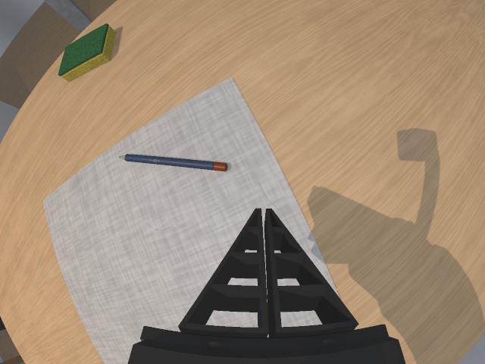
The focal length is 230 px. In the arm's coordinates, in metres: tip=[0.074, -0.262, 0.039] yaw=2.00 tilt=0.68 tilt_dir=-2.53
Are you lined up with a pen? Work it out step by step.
Pen: at (176, 162)
Spot straight below the gripper: (268, 215)
Offset right in the picture ≈ -0.083 m
Offset up in the picture ≈ 0.044 m
Picture right, in the arm's axes = (cos(yaw), sin(yaw)) = (cos(2.00), sin(2.00)) = (-0.416, 0.909)
Picture up, in the arm's axes = (-sin(yaw), cos(yaw)) = (-0.909, -0.416)
Move = offset right × picture right + offset up × picture up = -0.083 × (-0.416, 0.909) + 0.044 × (-0.909, -0.416) = (-0.005, -0.094) m
New position = tip + move = (0.074, -0.262) + (-0.005, -0.094) = (0.069, -0.356) m
Distance to move = √((-0.005)² + (-0.094)²) = 0.094 m
Lined up (within 0.02 m)? 0.094 ≥ 0.02, so no
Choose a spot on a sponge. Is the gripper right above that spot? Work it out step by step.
Sponge: at (87, 52)
Spot straight below the gripper: (268, 215)
Offset right in the picture ≈ -0.234 m
Offset up in the picture ≈ 0.194 m
Picture right, in the arm's axes = (cos(yaw), sin(yaw)) = (cos(2.00), sin(2.00)) = (-0.416, 0.909)
Picture up, in the arm's axes = (-sin(yaw), cos(yaw)) = (-0.909, -0.416)
Move = offset right × picture right + offset up × picture up = -0.234 × (-0.416, 0.909) + 0.194 × (-0.909, -0.416) = (-0.079, -0.293) m
New position = tip + move = (0.074, -0.262) + (-0.079, -0.293) = (-0.005, -0.555) m
Distance to move = √((-0.079)² + (-0.293)²) = 0.303 m
Lined up (within 0.02 m)? 0.303 ≥ 0.02, so no
